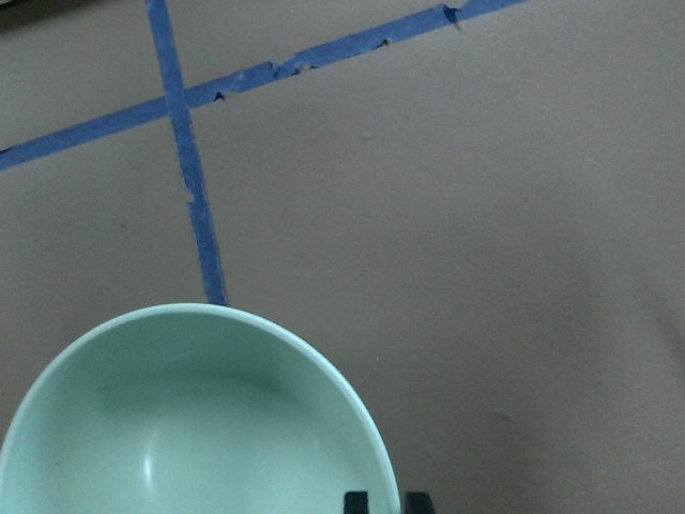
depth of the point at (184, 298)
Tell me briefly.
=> 21.6 centimeters, roughly.
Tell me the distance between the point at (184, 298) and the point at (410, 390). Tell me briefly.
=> The distance is about 10.4 centimeters.
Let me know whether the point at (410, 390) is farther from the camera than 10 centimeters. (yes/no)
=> Yes.
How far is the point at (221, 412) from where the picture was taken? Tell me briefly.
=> The depth is 19.9 centimeters.
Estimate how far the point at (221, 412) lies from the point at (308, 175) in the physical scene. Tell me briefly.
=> Somewhere around 10.4 centimeters.
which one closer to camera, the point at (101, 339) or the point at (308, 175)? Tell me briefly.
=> The point at (101, 339) sits closer.
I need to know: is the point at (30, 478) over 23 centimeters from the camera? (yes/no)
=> No.
